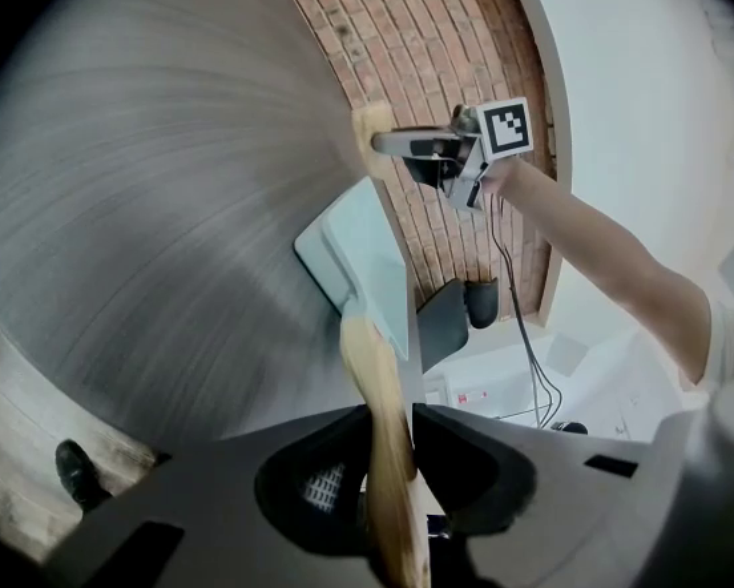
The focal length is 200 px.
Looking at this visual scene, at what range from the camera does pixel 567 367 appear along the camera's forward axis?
936mm

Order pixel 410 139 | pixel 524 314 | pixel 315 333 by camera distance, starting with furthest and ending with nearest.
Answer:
pixel 524 314 → pixel 410 139 → pixel 315 333

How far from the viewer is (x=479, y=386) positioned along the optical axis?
1.461 m

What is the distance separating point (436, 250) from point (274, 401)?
0.876 meters

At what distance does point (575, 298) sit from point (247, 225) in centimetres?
135.2

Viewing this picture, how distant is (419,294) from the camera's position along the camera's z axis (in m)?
1.017

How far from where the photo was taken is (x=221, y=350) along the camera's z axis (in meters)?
0.070

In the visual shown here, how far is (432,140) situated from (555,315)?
4.012 feet

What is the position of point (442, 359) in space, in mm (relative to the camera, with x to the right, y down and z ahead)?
(464, 408, 1151)

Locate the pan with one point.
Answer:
[359,258]

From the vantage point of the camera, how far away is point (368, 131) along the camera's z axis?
0.705 feet

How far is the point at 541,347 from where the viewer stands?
1003mm

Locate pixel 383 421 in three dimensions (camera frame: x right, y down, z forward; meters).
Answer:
(0.007, 0.063, 0.089)

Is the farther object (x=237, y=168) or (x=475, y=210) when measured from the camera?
(x=475, y=210)

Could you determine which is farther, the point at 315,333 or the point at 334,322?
the point at 334,322

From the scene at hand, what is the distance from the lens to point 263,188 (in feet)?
0.384

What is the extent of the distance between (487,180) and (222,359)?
33.3 centimetres

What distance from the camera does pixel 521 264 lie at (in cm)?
84.2
